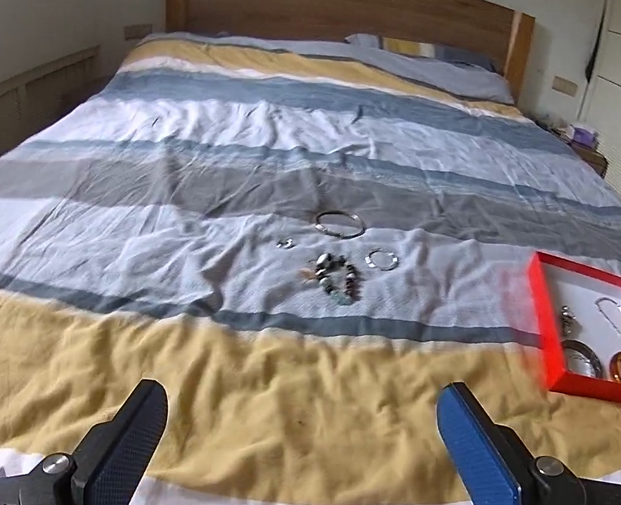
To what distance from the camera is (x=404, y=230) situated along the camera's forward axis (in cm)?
55.1

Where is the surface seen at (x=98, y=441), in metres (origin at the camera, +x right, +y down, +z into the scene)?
(-0.050, 0.044, 0.073)

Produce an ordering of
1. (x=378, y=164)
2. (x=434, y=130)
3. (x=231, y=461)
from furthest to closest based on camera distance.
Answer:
(x=434, y=130) → (x=378, y=164) → (x=231, y=461)

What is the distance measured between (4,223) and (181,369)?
0.409 m

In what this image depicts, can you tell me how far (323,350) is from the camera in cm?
36.0

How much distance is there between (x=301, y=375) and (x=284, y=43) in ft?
4.999

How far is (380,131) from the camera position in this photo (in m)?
0.923

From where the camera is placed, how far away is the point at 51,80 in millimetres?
1424

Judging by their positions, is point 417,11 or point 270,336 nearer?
point 270,336

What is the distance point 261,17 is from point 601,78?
74.08 inches

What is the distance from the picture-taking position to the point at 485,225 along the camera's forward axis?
0.598 metres

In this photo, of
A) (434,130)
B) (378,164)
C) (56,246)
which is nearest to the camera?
(56,246)

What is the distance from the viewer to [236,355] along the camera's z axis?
34.2 centimetres

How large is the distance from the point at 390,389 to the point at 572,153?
1.214 meters

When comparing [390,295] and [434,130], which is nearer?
[390,295]

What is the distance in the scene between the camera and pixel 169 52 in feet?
4.329

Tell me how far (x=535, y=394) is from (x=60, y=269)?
556mm

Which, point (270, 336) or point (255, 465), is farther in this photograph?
point (270, 336)

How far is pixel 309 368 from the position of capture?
340mm

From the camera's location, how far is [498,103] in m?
1.486

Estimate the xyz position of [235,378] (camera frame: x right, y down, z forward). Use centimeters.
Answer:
(-6.5, 10.9, 32.0)

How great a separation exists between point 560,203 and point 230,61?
123.8cm

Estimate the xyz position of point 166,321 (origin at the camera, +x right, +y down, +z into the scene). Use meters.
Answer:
(-0.144, 0.067, 0.363)
